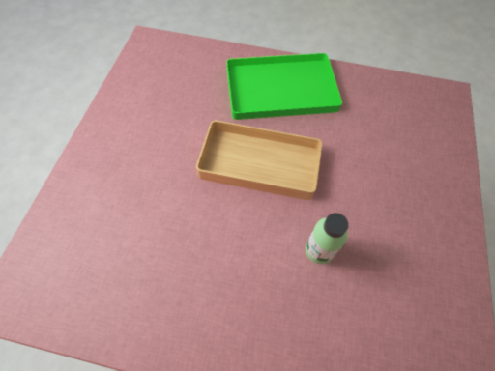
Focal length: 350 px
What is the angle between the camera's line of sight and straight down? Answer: 28°
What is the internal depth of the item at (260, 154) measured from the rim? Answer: 2.6 centimeters
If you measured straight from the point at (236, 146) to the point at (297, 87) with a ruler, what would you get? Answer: 19.0 centimeters
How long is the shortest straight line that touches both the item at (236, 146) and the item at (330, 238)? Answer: 6.4 centimeters
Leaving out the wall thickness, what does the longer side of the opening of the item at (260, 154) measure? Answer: 19.5 centimeters
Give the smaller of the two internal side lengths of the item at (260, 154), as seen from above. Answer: 10.3 centimeters
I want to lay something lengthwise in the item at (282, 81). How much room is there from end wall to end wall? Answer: 20.7 centimeters
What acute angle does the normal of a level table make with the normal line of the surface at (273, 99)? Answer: 0°
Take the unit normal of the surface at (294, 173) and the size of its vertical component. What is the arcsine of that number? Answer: 90°
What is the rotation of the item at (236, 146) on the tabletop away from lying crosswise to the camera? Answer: 12°
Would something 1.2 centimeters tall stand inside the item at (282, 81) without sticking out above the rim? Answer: yes
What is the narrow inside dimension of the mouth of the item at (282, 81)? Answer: 14.0 centimeters
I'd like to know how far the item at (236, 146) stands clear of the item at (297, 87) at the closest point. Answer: 3.2 centimeters
